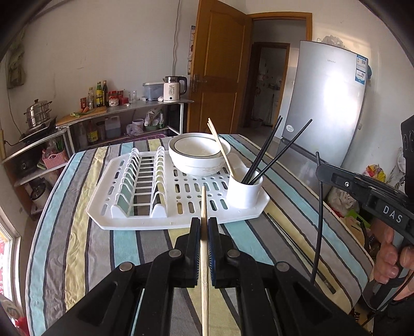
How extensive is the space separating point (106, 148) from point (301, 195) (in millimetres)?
671

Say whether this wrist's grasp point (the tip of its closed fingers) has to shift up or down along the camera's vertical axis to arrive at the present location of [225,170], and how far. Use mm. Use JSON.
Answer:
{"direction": "up", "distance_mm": 64}

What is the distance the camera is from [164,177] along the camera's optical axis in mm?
372

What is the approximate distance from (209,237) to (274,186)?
372 millimetres

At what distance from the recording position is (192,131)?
1.662 m

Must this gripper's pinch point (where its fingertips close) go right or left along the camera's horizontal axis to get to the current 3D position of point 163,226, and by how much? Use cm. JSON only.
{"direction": "left", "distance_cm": 7.2}

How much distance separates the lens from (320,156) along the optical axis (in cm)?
81.4

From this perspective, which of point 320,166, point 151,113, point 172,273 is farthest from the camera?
point 151,113

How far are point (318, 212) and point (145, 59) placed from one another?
1.825 meters

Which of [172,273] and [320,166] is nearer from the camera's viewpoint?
[172,273]

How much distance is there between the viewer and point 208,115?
1.654 meters

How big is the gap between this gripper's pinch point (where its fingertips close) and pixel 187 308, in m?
0.145

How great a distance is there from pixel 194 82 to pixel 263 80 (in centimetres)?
262.6

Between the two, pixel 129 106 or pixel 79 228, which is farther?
pixel 129 106

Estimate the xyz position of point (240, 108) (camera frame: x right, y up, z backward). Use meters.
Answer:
(0.445, 0.941, -1.868)

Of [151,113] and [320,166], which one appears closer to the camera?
[320,166]

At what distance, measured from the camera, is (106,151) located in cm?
48.6

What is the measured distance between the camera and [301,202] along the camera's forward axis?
1.208 feet

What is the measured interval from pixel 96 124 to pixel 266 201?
61.37 inches

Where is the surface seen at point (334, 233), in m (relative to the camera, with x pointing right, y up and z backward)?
(0.319, -0.129, -0.282)

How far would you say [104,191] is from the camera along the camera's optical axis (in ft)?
1.034

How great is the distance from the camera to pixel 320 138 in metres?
0.781

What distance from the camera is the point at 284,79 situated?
2175 mm

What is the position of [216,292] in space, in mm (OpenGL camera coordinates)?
(16, -161, -189)

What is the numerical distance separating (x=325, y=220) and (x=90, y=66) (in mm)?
1915

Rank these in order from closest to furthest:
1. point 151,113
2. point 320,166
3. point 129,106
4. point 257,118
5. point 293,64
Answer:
point 320,166 → point 129,106 → point 151,113 → point 293,64 → point 257,118

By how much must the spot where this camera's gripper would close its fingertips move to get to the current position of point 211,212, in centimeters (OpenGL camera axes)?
(1.4, -2.8, -17.7)
